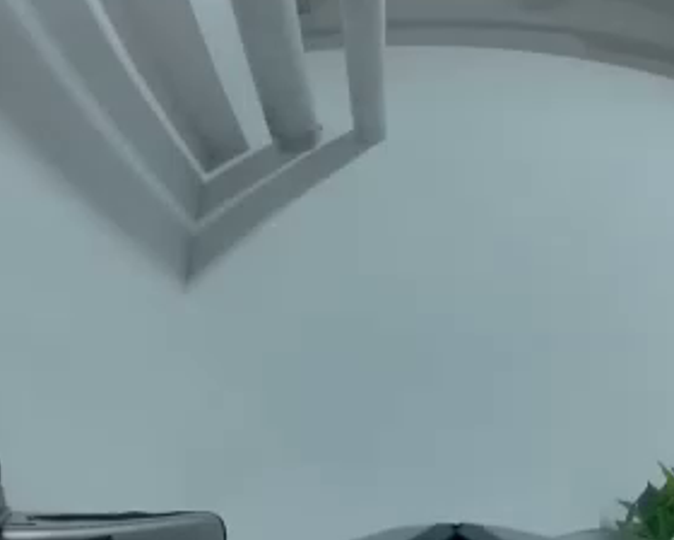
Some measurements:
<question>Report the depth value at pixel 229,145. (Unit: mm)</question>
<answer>1083</answer>
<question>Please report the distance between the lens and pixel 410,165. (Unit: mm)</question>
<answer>976</answer>
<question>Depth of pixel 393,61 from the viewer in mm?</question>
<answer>1213</answer>
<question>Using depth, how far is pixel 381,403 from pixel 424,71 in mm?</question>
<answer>1072</answer>
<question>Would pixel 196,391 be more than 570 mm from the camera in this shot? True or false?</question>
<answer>true</answer>
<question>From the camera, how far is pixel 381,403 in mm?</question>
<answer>703</answer>
